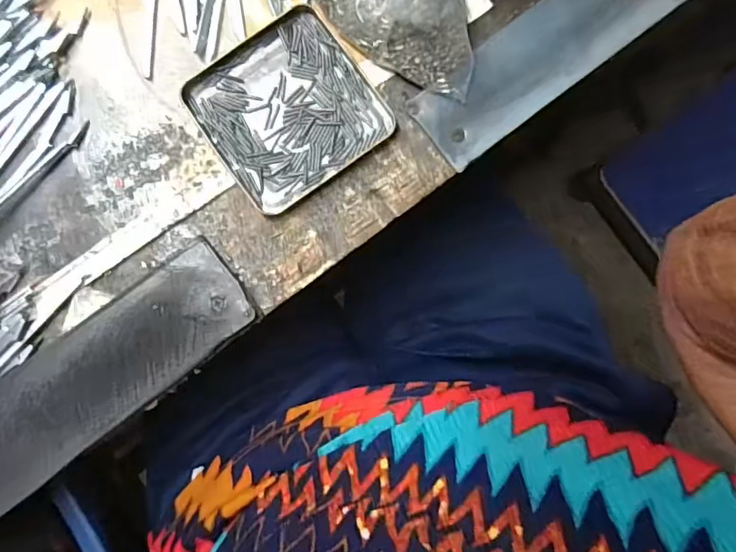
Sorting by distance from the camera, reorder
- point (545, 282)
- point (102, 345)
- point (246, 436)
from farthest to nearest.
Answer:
1. point (545, 282)
2. point (246, 436)
3. point (102, 345)

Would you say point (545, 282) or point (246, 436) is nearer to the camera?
point (246, 436)

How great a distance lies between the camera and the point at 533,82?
0.32 m

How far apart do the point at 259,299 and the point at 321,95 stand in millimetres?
127

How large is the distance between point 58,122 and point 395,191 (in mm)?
207

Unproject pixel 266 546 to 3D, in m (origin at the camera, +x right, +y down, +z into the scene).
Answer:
(-0.052, 0.132, 0.273)

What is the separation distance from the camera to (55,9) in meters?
0.29

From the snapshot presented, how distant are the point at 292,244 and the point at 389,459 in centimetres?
12.7

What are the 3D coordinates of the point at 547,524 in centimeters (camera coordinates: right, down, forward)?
(7.1, 10.0, 23.8)

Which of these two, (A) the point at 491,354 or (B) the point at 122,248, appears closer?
(B) the point at 122,248

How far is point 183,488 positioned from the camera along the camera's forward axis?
1.255ft

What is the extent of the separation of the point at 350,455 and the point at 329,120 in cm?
19.0

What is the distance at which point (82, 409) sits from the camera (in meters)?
0.29

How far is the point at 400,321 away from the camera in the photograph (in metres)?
0.43

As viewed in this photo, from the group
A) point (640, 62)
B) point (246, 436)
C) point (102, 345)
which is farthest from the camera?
point (640, 62)

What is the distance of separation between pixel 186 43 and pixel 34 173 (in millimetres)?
121

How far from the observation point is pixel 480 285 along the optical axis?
1.406 feet

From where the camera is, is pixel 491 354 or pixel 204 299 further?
pixel 491 354

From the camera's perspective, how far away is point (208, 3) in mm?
300

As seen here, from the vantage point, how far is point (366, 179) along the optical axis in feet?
1.03

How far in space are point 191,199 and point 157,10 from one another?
0.12 metres

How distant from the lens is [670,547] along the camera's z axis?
207mm

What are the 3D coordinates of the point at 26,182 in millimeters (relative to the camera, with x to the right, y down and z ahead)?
(-204, -56, 291)
